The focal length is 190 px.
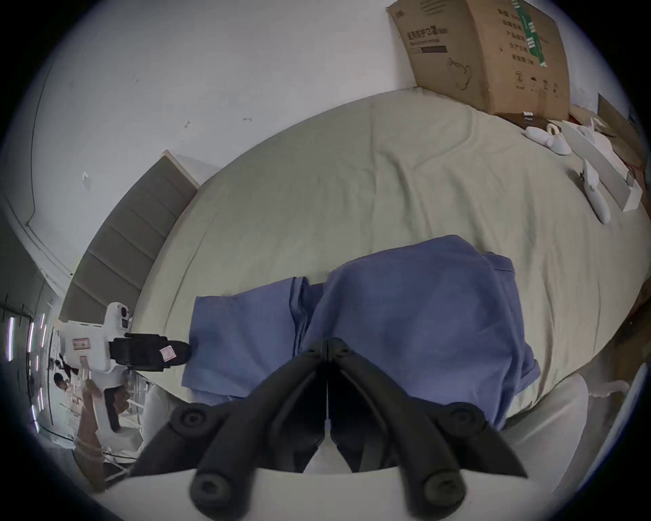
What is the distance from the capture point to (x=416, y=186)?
0.260m

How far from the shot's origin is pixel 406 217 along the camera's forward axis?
23.8cm

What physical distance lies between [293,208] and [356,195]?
125 millimetres

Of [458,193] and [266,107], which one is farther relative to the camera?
[266,107]

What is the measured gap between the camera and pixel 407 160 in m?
0.305

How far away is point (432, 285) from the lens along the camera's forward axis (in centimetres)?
14.1

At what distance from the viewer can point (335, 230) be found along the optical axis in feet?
0.912

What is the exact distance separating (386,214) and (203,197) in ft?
3.021

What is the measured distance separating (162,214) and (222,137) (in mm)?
569

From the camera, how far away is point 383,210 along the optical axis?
0.859 ft

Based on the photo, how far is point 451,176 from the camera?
0.798 ft

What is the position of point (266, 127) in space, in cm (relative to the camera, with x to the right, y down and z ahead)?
(-33.0, -74.4, 88.0)

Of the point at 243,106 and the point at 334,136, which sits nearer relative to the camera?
the point at 334,136

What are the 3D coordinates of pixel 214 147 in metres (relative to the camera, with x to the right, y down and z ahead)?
(-0.685, -0.700, 0.924)

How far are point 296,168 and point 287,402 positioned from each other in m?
0.508

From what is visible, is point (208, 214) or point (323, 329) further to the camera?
point (208, 214)

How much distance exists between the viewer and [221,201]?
597 millimetres

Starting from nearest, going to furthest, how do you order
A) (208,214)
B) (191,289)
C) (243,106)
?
(191,289) < (208,214) < (243,106)

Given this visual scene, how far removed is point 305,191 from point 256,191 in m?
0.195

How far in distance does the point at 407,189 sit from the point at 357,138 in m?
0.276

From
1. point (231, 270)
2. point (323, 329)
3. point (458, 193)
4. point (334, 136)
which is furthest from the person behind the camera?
point (334, 136)

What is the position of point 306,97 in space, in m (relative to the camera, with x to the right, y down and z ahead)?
(-0.100, -0.842, 0.756)

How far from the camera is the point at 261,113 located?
0.808m
